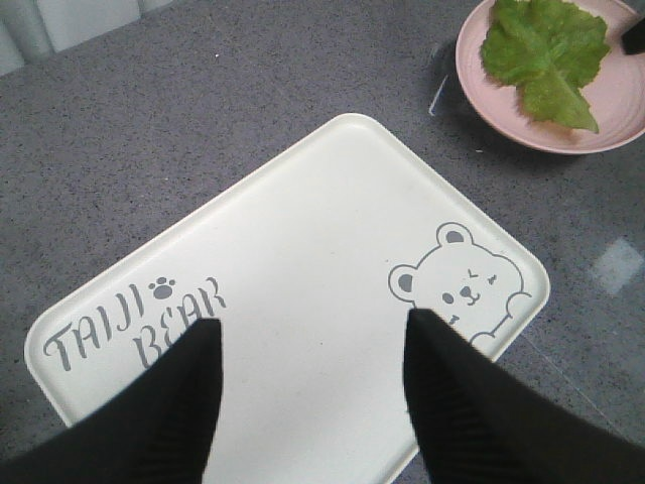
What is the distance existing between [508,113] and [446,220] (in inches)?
5.33

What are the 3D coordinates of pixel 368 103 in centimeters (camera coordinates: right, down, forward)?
(6.4, -13.0, 54.3)

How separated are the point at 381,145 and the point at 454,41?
195 mm

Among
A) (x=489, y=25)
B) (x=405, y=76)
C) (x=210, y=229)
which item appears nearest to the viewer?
(x=210, y=229)

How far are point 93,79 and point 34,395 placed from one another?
12.91 inches

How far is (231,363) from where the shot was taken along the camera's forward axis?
15.18 inches

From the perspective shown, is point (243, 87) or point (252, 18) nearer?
point (243, 87)

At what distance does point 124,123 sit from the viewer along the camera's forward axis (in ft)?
1.658

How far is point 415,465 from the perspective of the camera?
1.179ft

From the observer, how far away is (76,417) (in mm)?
359

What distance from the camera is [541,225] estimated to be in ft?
1.558

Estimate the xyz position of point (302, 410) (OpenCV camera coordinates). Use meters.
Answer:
(-0.005, 0.141, 0.372)

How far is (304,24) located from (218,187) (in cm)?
25.7

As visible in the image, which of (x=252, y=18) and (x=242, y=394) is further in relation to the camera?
(x=252, y=18)

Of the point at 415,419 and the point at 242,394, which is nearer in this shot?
the point at 415,419

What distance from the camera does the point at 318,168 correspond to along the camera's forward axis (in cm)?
48.7

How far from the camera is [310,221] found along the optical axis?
0.455 meters

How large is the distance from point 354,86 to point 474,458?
514 millimetres

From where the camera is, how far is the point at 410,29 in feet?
2.007

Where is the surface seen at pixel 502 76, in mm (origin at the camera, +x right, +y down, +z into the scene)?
(199, -150, 513)

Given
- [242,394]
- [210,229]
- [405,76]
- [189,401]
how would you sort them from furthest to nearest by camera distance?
[405,76] → [210,229] → [242,394] → [189,401]

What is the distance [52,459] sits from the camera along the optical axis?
0.213ft

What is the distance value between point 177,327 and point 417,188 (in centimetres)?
25.6
